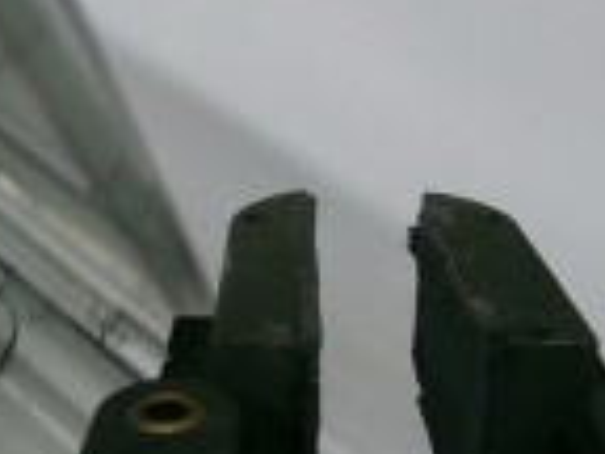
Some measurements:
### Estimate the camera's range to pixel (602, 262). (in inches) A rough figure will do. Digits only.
8

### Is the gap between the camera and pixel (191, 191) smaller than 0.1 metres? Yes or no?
No

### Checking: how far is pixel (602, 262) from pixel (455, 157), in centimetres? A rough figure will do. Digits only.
4

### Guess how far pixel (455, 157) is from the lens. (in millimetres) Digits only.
227

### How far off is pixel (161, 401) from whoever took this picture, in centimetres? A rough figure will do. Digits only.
7

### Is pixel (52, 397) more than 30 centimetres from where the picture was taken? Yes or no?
No

